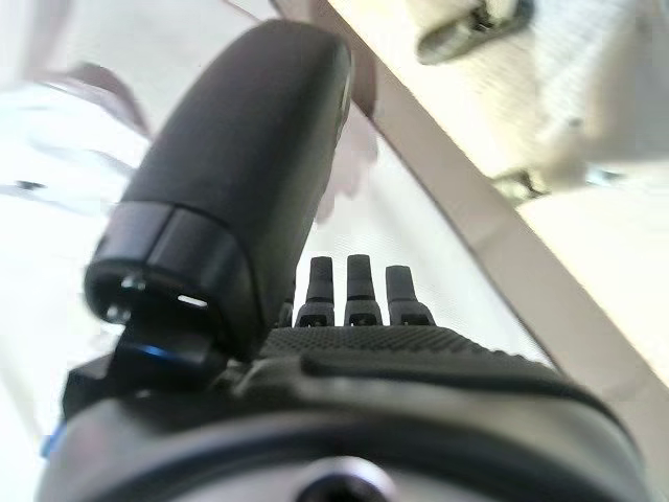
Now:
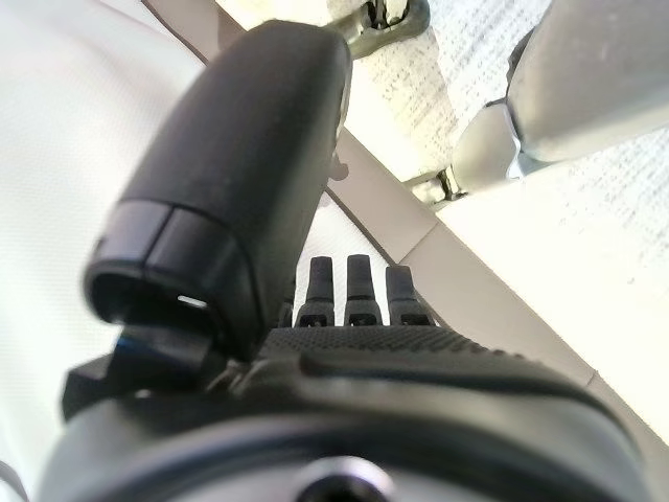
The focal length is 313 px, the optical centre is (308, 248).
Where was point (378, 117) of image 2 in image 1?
[470, 112]
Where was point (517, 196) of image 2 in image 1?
[610, 200]
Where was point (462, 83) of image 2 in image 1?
[562, 81]
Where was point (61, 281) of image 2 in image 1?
hidden
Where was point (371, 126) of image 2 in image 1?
[461, 120]
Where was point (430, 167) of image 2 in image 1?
[517, 164]
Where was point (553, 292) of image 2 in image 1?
[635, 303]
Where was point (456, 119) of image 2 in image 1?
[551, 117]
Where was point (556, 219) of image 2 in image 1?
[649, 228]
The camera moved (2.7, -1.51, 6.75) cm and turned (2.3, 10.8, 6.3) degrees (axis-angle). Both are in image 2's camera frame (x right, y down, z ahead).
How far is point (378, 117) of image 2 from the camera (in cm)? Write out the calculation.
Match in image 1: (470, 112)
Lens distortion: small
With the camera's turn undone = (470, 112) rotated by (-2.3, -10.8, -6.3) degrees = (386, 123)
Disparity in x = 386 − 378 = 8 px, too small to triangulate
Depth ≈ 54.7 cm
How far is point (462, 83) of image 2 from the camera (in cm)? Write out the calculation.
Match in image 1: (562, 81)
Lens distortion: small
With the camera's turn undone = (562, 81) rotated by (-2.3, -10.8, -6.3) degrees = (457, 94)
Disparity in y = 94 − 83 = 11 px
Pixels from centre = 94 − 248 = -154 px
Depth = (focal length × move down − pixels from centre × move ahead) ÷ disparity = (313 × (-1.51) − (-154) × 6.75) ÷ 11 = (-472.63 − (-1039.5)) ÷ 11 = 566.87 ÷ 11 = 51.5 cm
